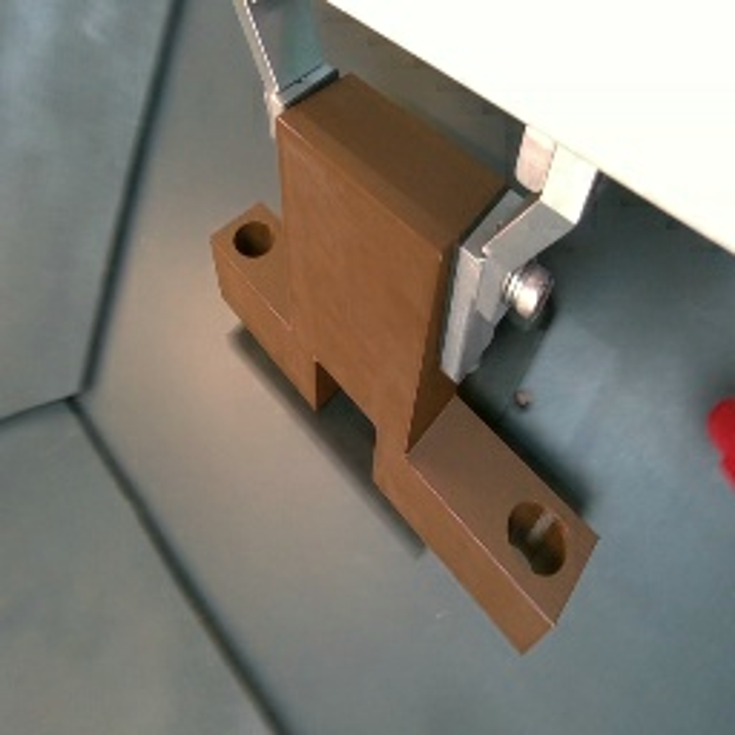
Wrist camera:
The z-distance from the camera to the point at (552, 380) is 184 mm.
Comparing how far the point at (544, 196) and the point at (601, 391) are from the camera, the farther is the point at (601, 391).
The point at (78, 704) has a depth from the camera of 270 mm.
The range offset of the point at (61, 104) beyond the point at (546, 610) is 149 mm.
Relative to the camera, the point at (650, 523) sits at a depth of 169 mm.
